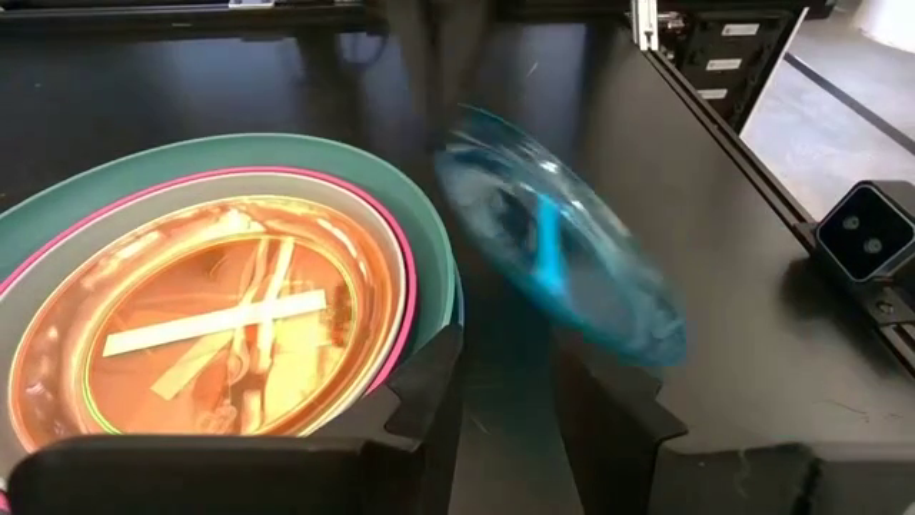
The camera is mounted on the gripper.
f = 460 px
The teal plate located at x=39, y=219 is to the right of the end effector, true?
No.
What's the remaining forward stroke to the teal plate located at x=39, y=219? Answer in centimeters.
14.0
